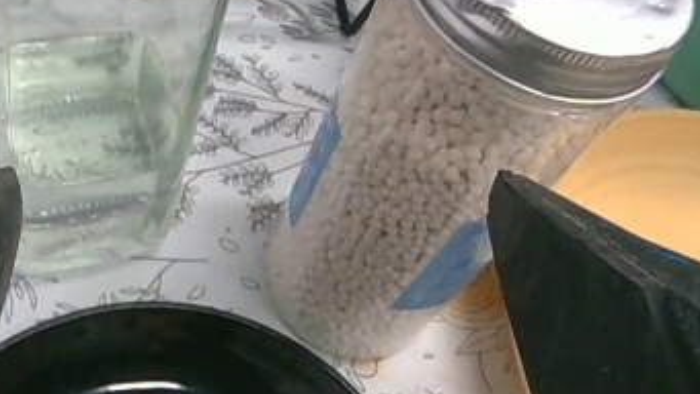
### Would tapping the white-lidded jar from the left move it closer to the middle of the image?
No

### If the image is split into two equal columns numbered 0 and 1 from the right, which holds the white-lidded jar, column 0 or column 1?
Column 0

